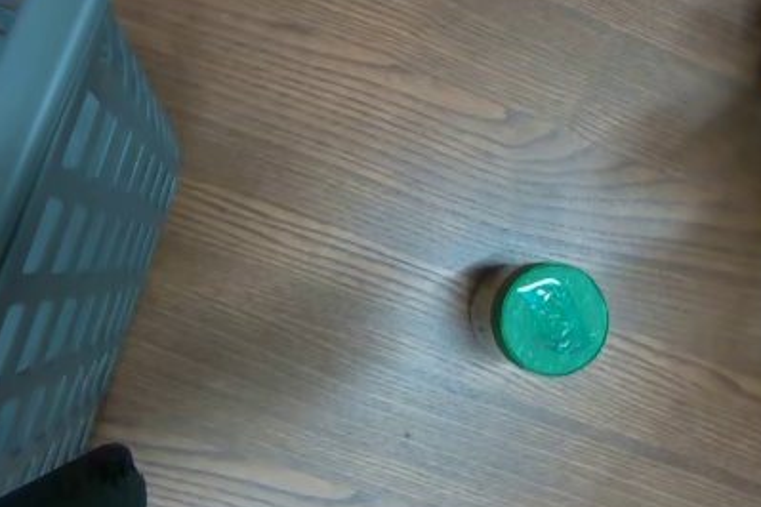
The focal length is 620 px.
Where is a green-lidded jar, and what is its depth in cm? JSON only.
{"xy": [552, 317], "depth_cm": 35.3}
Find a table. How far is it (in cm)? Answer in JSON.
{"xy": [403, 145], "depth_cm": 42.9}
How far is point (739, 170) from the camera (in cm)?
46.8
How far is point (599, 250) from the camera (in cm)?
44.9
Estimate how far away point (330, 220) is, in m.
0.420
